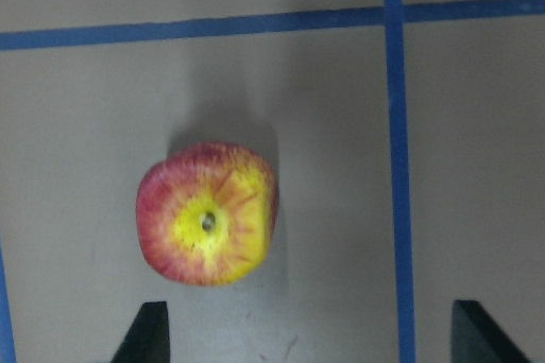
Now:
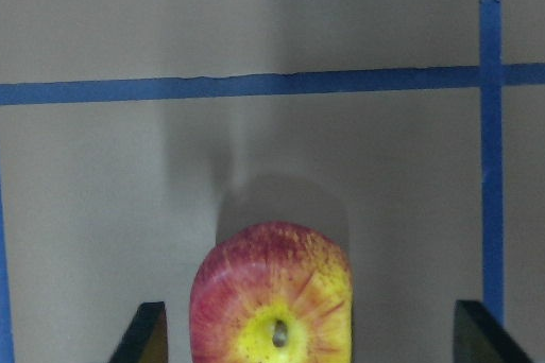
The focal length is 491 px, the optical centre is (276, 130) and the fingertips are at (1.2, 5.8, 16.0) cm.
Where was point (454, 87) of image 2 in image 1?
[362, 25]
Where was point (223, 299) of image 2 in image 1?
[161, 194]
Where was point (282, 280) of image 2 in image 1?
[207, 176]
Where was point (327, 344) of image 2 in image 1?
[243, 225]
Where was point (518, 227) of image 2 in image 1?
[420, 144]
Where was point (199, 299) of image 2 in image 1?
[142, 195]
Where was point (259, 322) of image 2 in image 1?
[192, 213]
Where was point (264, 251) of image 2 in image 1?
[193, 156]
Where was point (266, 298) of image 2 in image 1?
[194, 192]
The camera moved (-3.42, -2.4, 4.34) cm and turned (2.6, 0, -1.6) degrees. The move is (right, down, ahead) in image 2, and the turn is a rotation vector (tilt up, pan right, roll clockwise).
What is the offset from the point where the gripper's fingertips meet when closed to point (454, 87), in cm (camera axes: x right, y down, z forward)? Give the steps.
In image 1: (362, 25)
Lens distortion: small
Without the rotation = (362, 25) rotated by (-2.6, 0, 1.6) degrees = (364, 51)
Parallax in x = 364 - 454 = -90 px
Pixels from centre = 364 - 276 = 88 px
Depth = (focal length · move right - pixels from centre · move ahead) / parallax = (491 · (-3.42) - 88 · 4.34) / (-90) = (-1679.22 - 381.92) / (-90) = -2061.14 / (-90) = 22.9 cm
Right of the camera = (x - centre x) · depth / focal length = (454 - 276) · 22.9 / 491 = 8.3 cm
Down from the camera = (y - centre y) · depth / focal length = (87 - 130) · 22.9 / 491 = -2.0 cm
From the fingertips = (right, down, depth) - fingertips = (8.3, -2.0, 22.9) - (1.2, 5.8, 16.0) = (7.1, -7.8, 6.9) cm
Between the fingers? no
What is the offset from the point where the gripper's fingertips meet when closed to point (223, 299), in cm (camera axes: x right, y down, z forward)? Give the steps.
In image 1: (161, 194)
Lens distortion: small
Without the rotation = (161, 194) rotated by (-2.6, 0, 1.6) degrees = (158, 214)
Parallax in y = 214 - 299 = -85 px
Pixels from centre = 214 - 130 = 84 px
Depth = (focal length · move down - pixels from centre · move ahead) / parallax = (491 · (-2.4) - 84 · 4.34) / (-85) = (-1178.4 - 364.56) / (-85) = -1542.96 / (-85) = 18.2 cm
Right of the camera = (x - centre x) · depth / focal length = (223 - 276) · 18.2 / 491 = -2.0 cm
Down from the camera = (y - centre y) · depth / focal length = (299 - 130) · 18.2 / 491 = 6.3 cm
From the fingertips = (right, down, depth) - fingertips = (-2.0, 6.3, 18.2) - (1.2, 5.8, 16.0) = (-3.2, 0.5, 2.2) cm
Between the fingers? no
